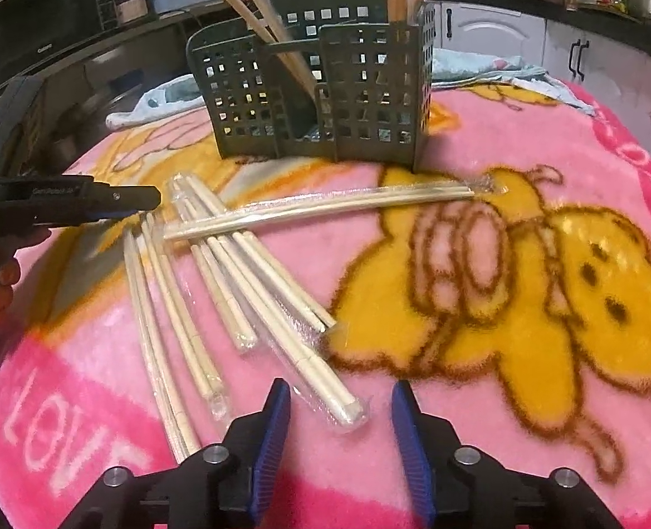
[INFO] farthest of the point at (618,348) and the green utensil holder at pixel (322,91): the green utensil holder at pixel (322,91)
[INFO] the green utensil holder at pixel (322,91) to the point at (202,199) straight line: 11.2 cm
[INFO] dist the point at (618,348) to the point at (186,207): 27.3 cm
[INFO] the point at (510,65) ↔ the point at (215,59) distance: 44.6 cm
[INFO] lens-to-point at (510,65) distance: 41.4 cm
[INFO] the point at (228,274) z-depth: 17.5 cm
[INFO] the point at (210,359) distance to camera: 13.8 cm
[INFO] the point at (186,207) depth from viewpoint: 22.7 cm
